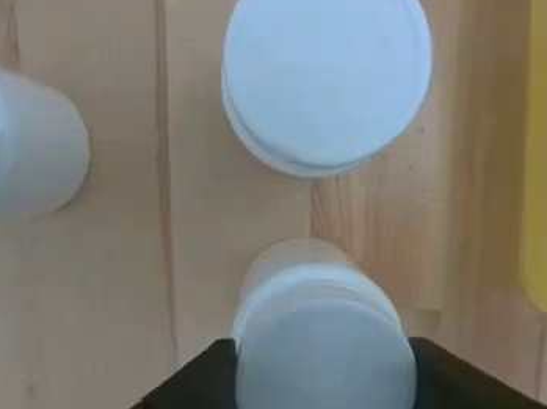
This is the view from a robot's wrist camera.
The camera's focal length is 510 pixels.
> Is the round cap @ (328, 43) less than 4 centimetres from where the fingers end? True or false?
false
